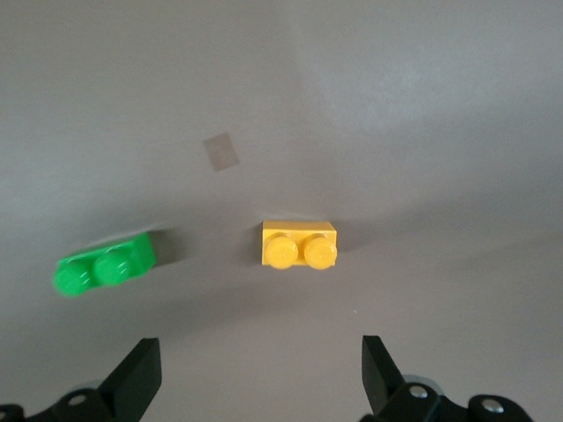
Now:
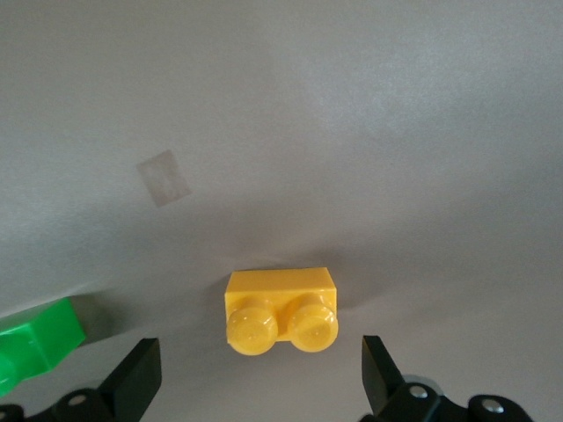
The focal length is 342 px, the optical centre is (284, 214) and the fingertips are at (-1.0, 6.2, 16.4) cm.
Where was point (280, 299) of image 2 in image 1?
[299, 236]
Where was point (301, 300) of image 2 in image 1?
[313, 236]
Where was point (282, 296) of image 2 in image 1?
[300, 234]
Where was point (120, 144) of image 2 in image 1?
[192, 126]
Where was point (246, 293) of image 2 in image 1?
[277, 230]
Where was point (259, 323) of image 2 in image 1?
[286, 245]
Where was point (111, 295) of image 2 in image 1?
[177, 232]
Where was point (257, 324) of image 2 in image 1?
[284, 247]
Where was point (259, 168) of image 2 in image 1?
[287, 149]
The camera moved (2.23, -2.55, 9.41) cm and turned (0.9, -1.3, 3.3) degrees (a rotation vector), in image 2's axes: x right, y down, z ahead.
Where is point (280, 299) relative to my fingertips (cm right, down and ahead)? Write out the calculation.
In image 1: (299, 236)
Lens distortion: small
Corrected for the turn = (299, 236) rotated by (-0.9, 1.3, -3.3) degrees = (308, 240)
Parallax in y = 240 - 299 = -59 px
Pixels from centre = 240 - 214 = 26 px
Depth = (focal length * move down - pixels from centre * move ahead) / parallax = (342 * (-2.55) - 26 * 9.41) / (-59) = (-872.1 - 244.66) / (-59) = -1116.76 / (-59) = 18.9 cm
Right of the camera = (x - centre x) * depth / focal length = (280 - 284) * 18.9 / 342 = -0.2 cm
Down from the camera = (y - centre y) * depth / focal length = (299 - 214) * 18.9 / 342 = 4.7 cm
Offset = (right, down, depth) - fingertips = (-0.2, 4.7, 18.9) - (-1.0, 6.2, 16.4) = (0.8, -1.5, 2.5) cm
Would the fingertips close on that exact spot? no
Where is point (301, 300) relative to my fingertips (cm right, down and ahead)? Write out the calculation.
In image 1: (313, 236)
Lens distortion: small
Corrected for the turn = (313, 236) rotated by (-0.9, 1.3, -3.3) degrees = (322, 240)
Parallax in y = 240 - 300 = -60 px
Pixels from centre = 240 - 214 = 26 px
Depth = (focal length * move down - pixels from centre * move ahead) / parallax = (342 * (-2.55) - 26 * 9.41) / (-60) = (-872.1 - 244.66) / (-60) = -1116.76 / (-60) = 18.6 cm
Right of the camera = (x - centre x) * depth / focal length = (301 - 284) * 18.6 / 342 = 0.9 cm
Down from the camera = (y - centre y) * depth / focal length = (300 - 214) * 18.6 / 342 = 4.7 cm
Offset = (right, down, depth) - fingertips = (0.9, 4.7, 18.6) - (-1.0, 6.2, 16.4) = (1.9, -1.5, 2.2) cm
Would the fingertips close on that exact spot? no
